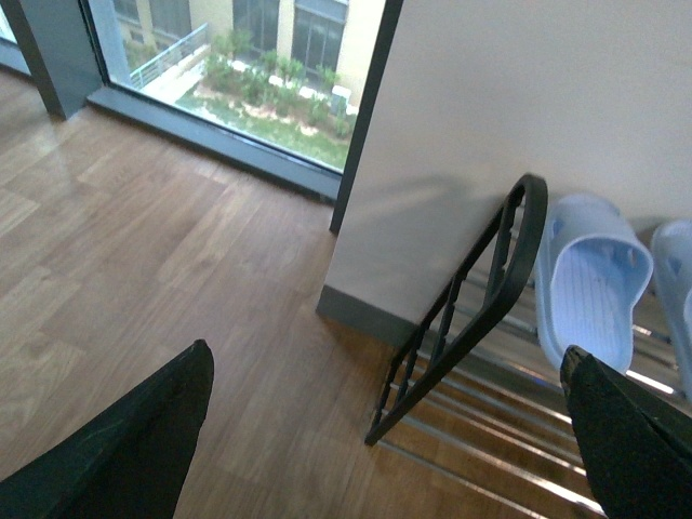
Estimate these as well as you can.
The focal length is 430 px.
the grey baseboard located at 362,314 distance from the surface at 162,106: 85.5cm
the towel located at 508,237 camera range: Not in view
